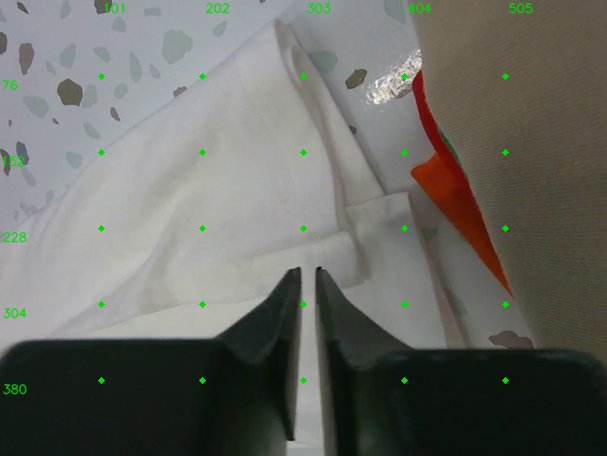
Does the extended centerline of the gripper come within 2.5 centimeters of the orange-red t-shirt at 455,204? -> No.
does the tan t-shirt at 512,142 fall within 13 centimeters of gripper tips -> Yes.
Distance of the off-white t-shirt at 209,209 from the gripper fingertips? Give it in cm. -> 8.9
